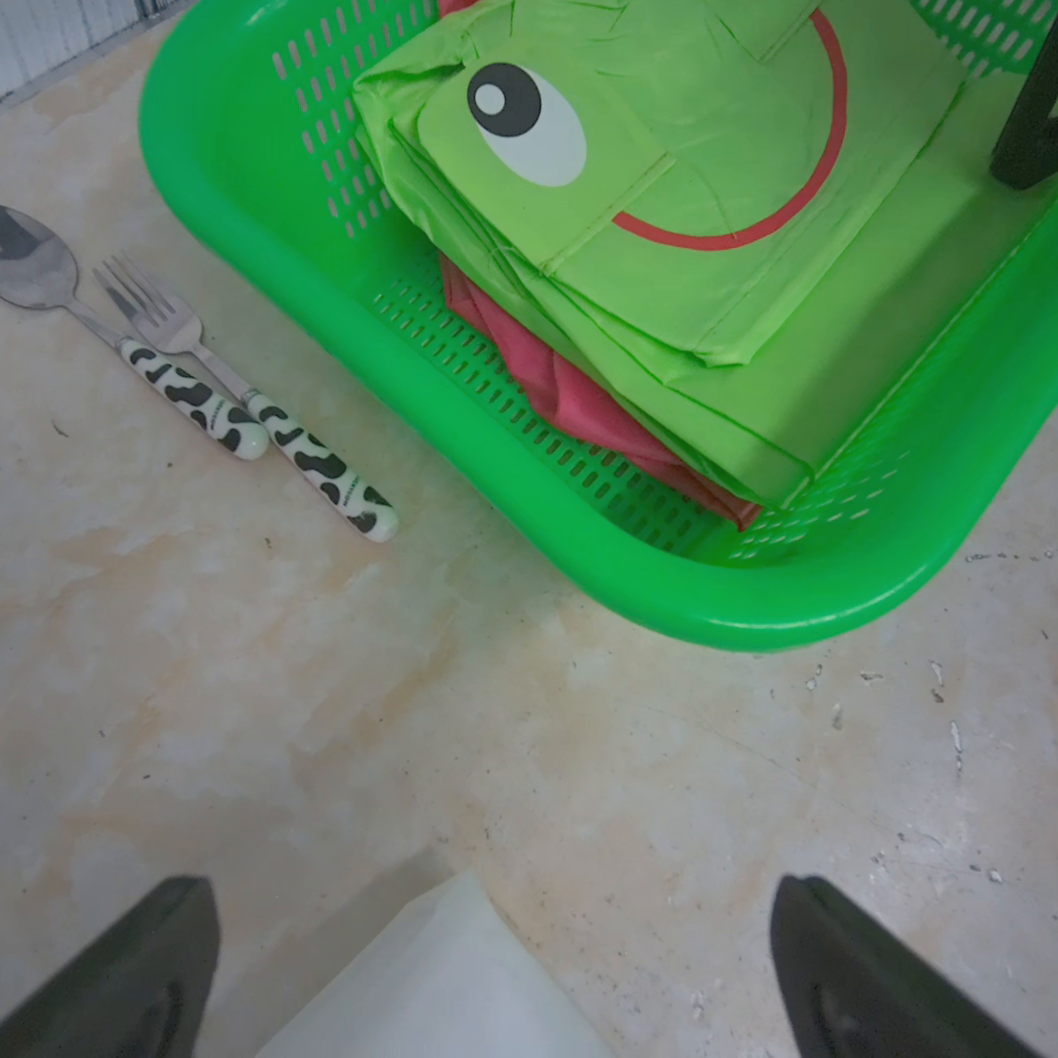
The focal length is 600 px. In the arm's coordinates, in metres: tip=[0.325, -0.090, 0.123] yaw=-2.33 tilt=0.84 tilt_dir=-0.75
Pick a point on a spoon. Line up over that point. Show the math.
Spoon: at (16, 257)
Spot straight below the gripper: (480, 846)
Offset right in the picture ≈ -0.202 m
Offset up in the picture ≈ 0.223 m
Picture right, in the arm's axes = (cos(yaw), sin(yaw)) = (cos(-2.33), sin(-2.33)) = (-0.688, -0.725)
Picture up, in the arm's axes = (-sin(yaw), cos(yaw)) = (0.725, -0.688)
Move = offset right · picture right + offset up · picture up = -0.202 · (-0.688, -0.725) + 0.223 · (0.725, -0.688) = (0.301, -0.007) m
Goal = tip + move = (0.325, -0.090) + (0.301, -0.007) = (0.626, -0.097) m
Distance to move = √(0.301² + (-0.007)²) = 0.301 m
Lined up already (within 0.02 m)? 0.301 ≥ 0.02, so no
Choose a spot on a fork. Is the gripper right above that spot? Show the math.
Fork: at (154, 308)
Spot straight below the gripper: (480, 846)
Offset right in the picture ≈ -0.142 m
Offset up in the picture ≈ 0.205 m
Picture right, in the arm's axes = (cos(yaw), sin(yaw)) = (cos(-2.33), sin(-2.33)) = (-0.688, -0.725)
Picture up, in the arm's axes = (-sin(yaw), cos(yaw)) = (0.725, -0.688)
Move = offset right · picture right + offset up · picture up = -0.142 · (-0.688, -0.725) + 0.205 · (0.725, -0.688) = (0.246, -0.038) m
Goal = tip + move = (0.325, -0.090) + (0.246, -0.038) = (0.571, -0.128) m
Distance to move = √(0.246² + (-0.038)²) = 0.249 m
Lined up (within 0.02 m)? 0.249 ≥ 0.02, so no
